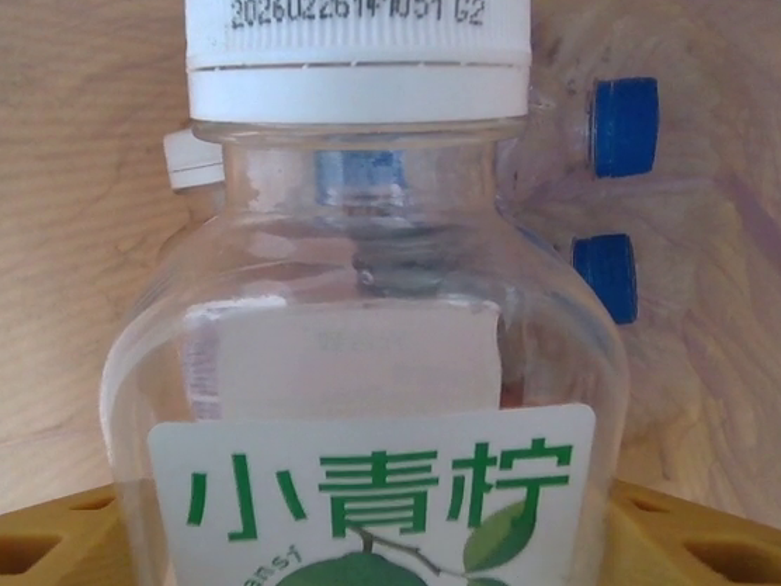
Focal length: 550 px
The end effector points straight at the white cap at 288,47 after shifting 1.0 centimeters to the left and 7.0 centimeters up.
